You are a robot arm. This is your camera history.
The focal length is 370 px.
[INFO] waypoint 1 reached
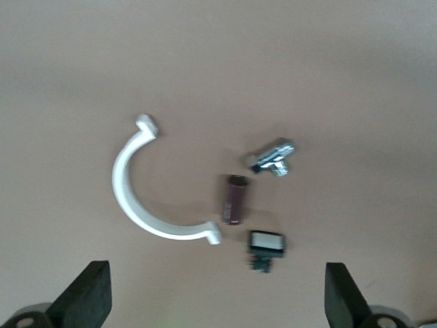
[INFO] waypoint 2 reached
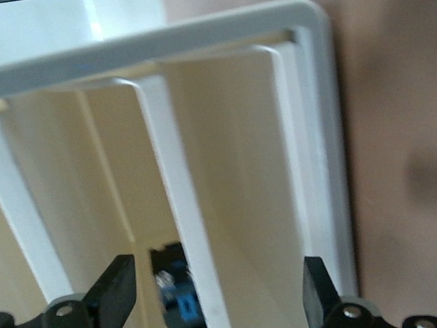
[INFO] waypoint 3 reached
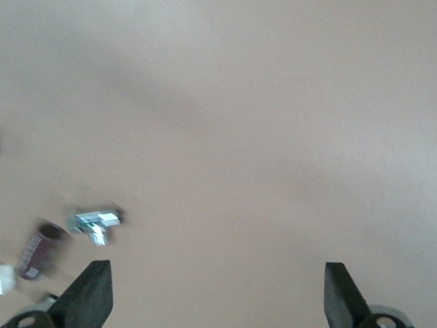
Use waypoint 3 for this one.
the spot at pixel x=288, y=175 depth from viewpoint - 15.9 in.
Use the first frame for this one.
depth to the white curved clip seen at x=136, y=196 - 20.4 in.
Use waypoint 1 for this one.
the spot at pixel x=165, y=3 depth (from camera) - 16.0 in.
